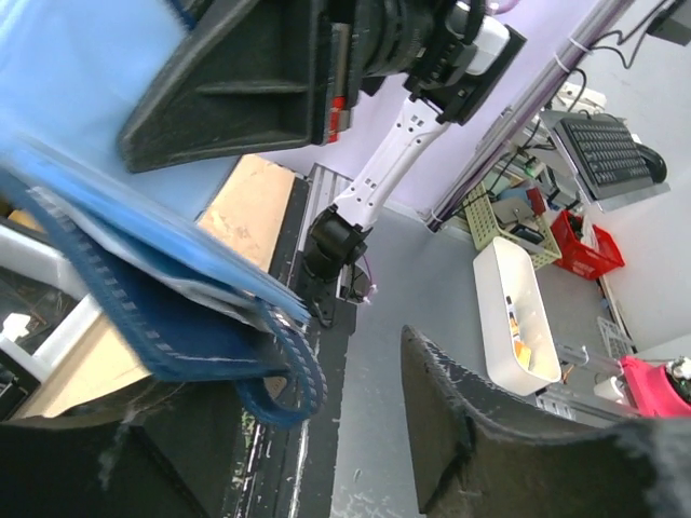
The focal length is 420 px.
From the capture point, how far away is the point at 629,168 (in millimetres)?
784

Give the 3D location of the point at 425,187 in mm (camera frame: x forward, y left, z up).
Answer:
(957, -171, 172)

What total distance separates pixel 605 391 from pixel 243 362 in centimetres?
101.4

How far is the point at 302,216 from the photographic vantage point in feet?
2.710

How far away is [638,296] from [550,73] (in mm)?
2656

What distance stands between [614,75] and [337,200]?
2310 millimetres

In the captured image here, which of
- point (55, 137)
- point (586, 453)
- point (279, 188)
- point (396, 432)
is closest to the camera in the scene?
point (586, 453)

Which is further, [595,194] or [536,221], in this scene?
[536,221]

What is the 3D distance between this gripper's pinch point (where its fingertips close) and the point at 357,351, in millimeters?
541

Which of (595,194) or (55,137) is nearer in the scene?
(55,137)

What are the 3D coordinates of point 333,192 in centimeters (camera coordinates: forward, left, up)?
(91.0, 3.9, 15.1)

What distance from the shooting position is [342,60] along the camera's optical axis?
176mm

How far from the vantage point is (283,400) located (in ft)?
1.860

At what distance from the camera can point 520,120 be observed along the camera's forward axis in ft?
2.573

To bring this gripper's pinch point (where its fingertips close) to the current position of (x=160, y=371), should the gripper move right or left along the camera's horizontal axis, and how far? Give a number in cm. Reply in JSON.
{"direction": "left", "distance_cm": 2.6}

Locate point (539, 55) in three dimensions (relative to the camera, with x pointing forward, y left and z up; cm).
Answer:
(73.5, -33.3, 36.6)

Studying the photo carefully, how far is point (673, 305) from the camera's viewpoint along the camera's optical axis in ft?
8.321

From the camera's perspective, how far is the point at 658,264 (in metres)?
2.715

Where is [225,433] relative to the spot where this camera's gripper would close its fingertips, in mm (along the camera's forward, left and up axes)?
(-30, 27, -23)

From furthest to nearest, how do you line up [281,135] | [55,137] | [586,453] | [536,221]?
[536,221], [281,135], [55,137], [586,453]

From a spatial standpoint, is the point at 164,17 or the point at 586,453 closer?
the point at 586,453

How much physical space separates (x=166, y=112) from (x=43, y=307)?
0.474 meters

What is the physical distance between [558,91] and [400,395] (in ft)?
1.979

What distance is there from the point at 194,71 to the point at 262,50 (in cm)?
3.4

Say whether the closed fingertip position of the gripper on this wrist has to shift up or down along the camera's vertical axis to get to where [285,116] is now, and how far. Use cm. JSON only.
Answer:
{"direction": "up", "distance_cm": 8.9}

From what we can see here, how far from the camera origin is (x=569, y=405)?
0.818 metres

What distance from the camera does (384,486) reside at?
0.557 m
